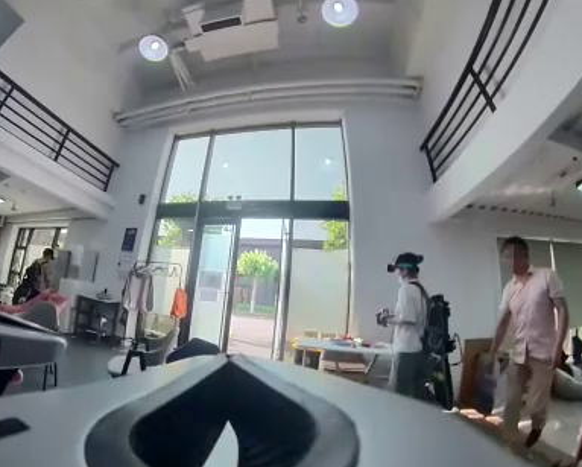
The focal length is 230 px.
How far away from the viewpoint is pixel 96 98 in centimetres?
325.5

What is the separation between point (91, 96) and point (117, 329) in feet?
15.695

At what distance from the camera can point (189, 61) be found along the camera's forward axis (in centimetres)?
396.1

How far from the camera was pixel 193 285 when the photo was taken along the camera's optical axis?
3.547 meters

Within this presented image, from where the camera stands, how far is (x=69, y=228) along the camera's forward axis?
3605 mm

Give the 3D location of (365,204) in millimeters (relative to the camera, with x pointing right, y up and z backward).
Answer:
(1161, 444, -3590)

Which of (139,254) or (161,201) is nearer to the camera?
(139,254)

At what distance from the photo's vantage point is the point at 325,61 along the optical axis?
4.272m

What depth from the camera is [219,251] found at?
3732 mm

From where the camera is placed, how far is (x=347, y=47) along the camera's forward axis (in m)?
4.063

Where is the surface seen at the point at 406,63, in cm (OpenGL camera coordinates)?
(224.5, 303.1, -358.3)

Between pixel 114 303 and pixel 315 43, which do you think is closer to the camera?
pixel 114 303

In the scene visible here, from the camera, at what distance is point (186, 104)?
406.0cm

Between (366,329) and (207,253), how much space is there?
2.767 meters

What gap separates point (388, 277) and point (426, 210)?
123.4cm

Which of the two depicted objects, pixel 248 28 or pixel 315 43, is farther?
pixel 315 43

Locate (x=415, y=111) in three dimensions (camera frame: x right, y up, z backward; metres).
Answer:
(2.470, 2.282, -4.042)

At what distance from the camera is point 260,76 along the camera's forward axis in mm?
4236

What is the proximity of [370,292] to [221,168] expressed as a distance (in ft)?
11.188

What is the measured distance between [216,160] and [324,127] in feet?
7.407

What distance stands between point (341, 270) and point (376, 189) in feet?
4.526
